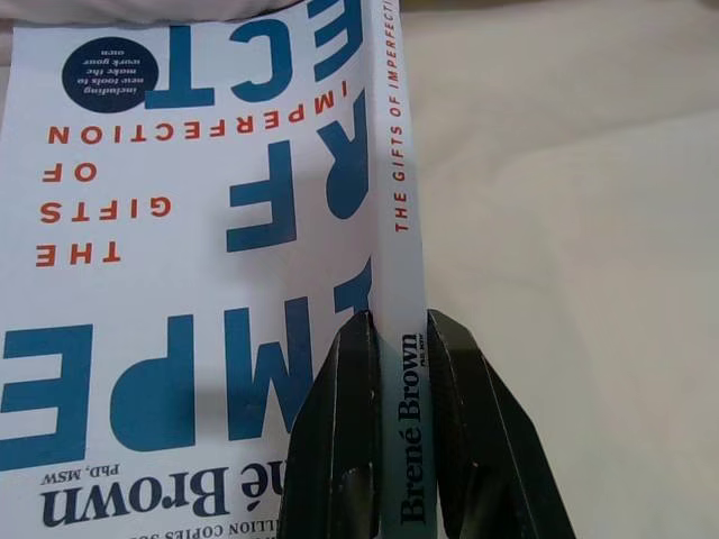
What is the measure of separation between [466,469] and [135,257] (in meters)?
0.120

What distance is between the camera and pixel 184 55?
0.174 meters

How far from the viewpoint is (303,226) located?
0.147 m

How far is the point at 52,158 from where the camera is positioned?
0.505 feet

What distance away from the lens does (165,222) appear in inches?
5.84

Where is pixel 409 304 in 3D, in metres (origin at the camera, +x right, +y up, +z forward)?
(0.010, -0.008, 0.090)

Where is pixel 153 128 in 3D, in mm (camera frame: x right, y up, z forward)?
(-74, 49, 162)

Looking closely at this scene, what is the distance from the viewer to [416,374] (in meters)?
0.086

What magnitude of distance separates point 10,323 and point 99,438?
4.4 cm

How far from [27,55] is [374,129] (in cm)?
14.7

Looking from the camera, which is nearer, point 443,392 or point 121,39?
point 443,392

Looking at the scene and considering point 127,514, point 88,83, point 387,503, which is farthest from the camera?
point 88,83

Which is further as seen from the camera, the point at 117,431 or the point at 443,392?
the point at 117,431

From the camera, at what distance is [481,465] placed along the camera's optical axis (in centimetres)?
6.3

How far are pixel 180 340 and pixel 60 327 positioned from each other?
0.116ft

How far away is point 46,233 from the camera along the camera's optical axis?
0.469 ft

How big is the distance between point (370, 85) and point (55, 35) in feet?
0.451

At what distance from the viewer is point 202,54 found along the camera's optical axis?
6.92 inches

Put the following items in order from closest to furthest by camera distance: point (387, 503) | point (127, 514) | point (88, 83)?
1. point (387, 503)
2. point (127, 514)
3. point (88, 83)

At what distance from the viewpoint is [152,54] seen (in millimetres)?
174

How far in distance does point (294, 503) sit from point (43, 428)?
0.098 meters

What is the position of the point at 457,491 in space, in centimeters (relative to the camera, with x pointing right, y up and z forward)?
(1.5, -3.3, 6.6)

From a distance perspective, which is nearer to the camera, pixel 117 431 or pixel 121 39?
pixel 117 431
